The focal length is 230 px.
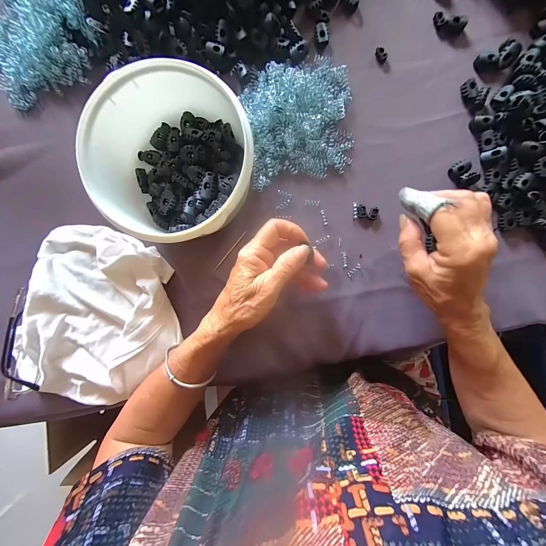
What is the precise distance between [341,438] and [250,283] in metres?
0.16

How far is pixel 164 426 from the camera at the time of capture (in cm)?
25.9

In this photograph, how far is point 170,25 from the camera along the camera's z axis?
252mm

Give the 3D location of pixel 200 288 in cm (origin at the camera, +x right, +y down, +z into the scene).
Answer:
(-9.3, 1.9, 29.9)

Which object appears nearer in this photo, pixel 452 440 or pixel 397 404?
pixel 452 440

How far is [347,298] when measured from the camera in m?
0.29

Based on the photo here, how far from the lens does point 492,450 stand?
23.2cm

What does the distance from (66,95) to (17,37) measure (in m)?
0.07

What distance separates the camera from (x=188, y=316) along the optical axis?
0.975 ft

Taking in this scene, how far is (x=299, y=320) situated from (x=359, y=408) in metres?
0.11

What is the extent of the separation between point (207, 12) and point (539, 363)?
0.85 m

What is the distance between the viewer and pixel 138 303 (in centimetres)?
26.6

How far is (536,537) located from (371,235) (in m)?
0.26

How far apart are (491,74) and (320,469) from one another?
455 millimetres

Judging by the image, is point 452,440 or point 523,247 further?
point 523,247

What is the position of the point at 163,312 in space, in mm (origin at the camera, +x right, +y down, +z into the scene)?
(-131, 47, 279)

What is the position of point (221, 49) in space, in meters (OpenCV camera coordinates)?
(-0.057, -0.252, 0.264)

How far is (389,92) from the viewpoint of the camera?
10.83 inches

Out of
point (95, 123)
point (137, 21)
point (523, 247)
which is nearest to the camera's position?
point (95, 123)

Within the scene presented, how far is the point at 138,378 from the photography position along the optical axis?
276mm

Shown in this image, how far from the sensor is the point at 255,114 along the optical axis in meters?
0.27

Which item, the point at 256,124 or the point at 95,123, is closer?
the point at 95,123

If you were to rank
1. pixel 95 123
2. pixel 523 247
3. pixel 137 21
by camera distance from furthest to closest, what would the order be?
pixel 523 247 > pixel 137 21 > pixel 95 123
